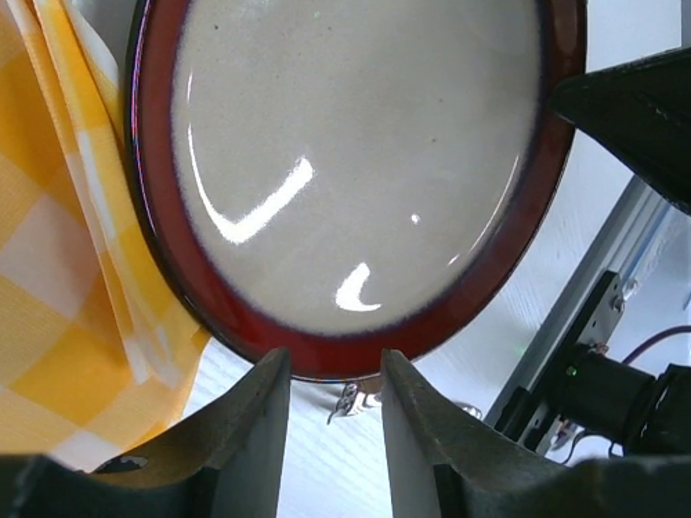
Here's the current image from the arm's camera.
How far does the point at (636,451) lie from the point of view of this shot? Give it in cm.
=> about 39.2 cm
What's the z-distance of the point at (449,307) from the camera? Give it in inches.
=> about 10.3 in
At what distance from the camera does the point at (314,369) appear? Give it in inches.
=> about 8.5 in
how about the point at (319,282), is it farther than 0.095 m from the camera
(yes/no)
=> yes
